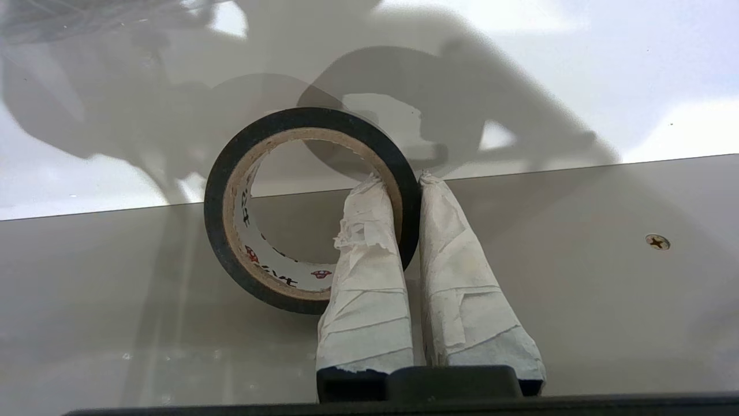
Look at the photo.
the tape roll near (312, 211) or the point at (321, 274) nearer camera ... The point at (321, 274).
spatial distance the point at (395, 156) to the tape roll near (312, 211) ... 2.9 inches.
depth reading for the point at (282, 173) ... 7.3 inches.
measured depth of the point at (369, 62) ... 5.8 inches.
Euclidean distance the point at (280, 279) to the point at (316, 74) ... 3.2 inches.
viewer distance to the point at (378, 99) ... 6.2 inches.
